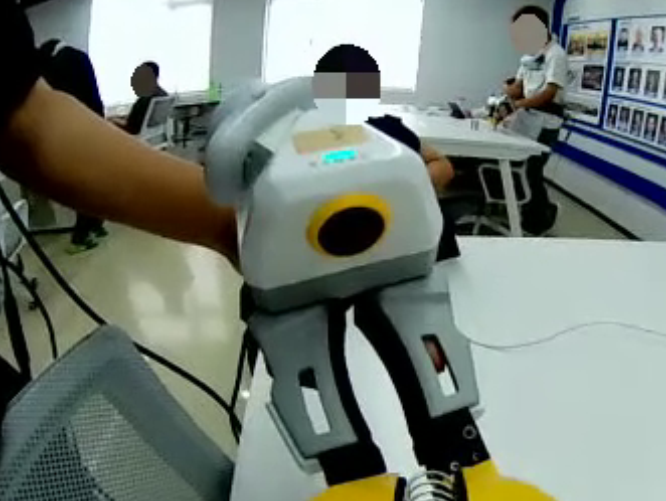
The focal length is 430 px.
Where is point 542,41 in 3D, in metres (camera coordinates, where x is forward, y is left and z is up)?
(2.229, -1.247, 1.373)

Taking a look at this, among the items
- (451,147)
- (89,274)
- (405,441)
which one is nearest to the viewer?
(405,441)

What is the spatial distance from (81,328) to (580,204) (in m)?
4.205

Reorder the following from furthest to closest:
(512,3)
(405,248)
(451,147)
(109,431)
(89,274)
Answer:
(512,3) → (89,274) → (451,147) → (109,431) → (405,248)

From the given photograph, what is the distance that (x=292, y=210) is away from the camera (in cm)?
13.1

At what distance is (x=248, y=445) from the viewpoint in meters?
0.357

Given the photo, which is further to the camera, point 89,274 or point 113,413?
point 89,274

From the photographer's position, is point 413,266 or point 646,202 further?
point 646,202

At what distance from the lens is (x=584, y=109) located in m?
3.415

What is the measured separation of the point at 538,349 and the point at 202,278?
7.068 feet

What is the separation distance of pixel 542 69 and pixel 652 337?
2.397 m

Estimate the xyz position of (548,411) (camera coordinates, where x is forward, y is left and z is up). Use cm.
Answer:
(36.8, -21.3, -16.5)

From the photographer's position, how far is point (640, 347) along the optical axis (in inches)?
17.47

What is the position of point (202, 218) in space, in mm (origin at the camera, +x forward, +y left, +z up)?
(257, 83, 20)

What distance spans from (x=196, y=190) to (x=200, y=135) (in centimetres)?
472.3

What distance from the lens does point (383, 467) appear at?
0.141 m

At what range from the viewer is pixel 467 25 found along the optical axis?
13.421ft

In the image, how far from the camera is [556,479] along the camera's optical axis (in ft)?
0.946

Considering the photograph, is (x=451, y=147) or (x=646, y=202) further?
(x=646, y=202)

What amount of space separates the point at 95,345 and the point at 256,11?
4.798 meters

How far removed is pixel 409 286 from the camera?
0.175 m

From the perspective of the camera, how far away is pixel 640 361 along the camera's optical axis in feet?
1.369

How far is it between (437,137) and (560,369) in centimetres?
183.1
